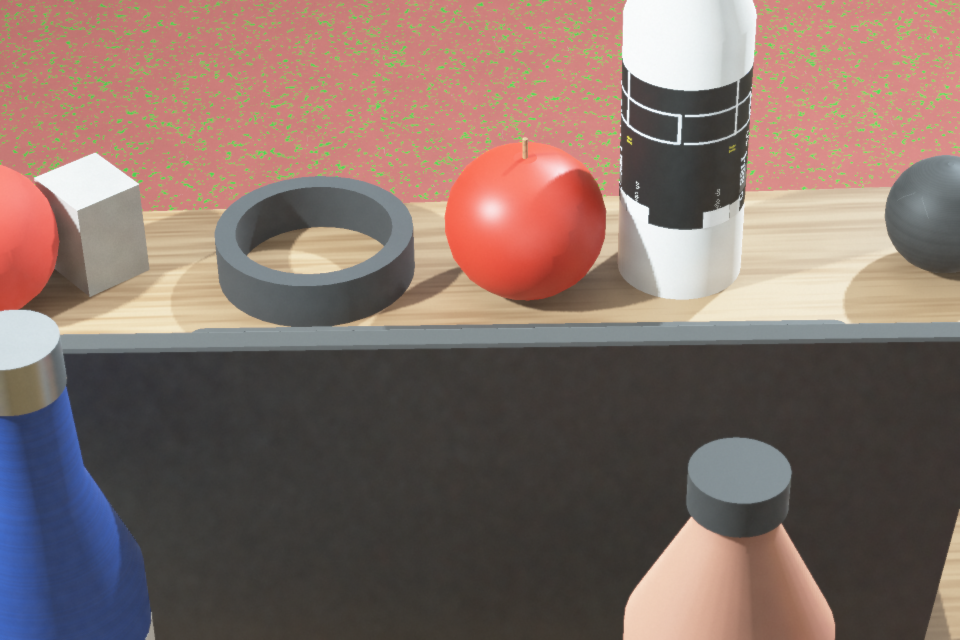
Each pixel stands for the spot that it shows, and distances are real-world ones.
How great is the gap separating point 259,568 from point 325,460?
7.4cm

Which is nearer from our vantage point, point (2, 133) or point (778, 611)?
point (778, 611)

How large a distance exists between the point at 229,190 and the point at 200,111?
181 mm

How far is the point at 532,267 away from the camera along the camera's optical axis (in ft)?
3.37

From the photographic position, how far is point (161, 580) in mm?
824

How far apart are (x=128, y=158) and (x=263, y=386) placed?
1857 millimetres

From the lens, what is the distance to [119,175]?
1069 millimetres

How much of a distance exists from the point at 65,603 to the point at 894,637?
0.34 metres

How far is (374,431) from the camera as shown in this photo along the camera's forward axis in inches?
29.61

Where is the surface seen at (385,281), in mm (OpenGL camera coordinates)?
(-45, 18, -1054)

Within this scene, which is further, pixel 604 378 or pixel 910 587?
pixel 910 587

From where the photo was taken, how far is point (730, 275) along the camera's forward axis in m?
1.07

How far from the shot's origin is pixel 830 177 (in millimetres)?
2490

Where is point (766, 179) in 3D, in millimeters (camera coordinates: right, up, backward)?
(321, 157, -2489)

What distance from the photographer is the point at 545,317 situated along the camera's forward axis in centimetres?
105.4

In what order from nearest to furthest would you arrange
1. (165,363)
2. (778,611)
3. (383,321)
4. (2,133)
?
1. (778,611)
2. (165,363)
3. (383,321)
4. (2,133)

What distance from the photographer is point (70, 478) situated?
677 millimetres
